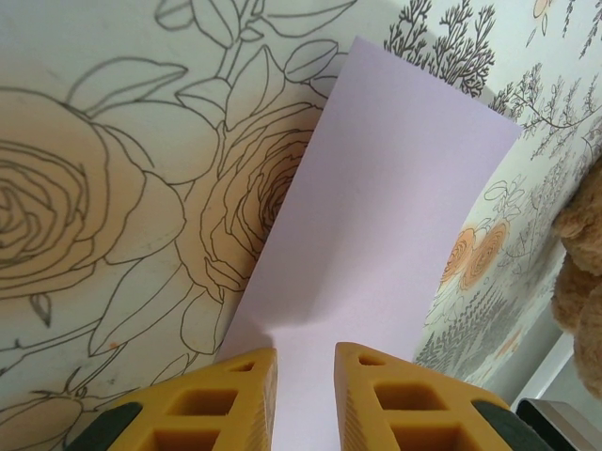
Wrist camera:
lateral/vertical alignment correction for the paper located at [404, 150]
right 0.022 m, up 0.051 m

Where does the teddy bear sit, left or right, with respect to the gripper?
right

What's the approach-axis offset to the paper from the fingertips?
0.014 m

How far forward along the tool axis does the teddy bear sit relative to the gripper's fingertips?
0.152 m

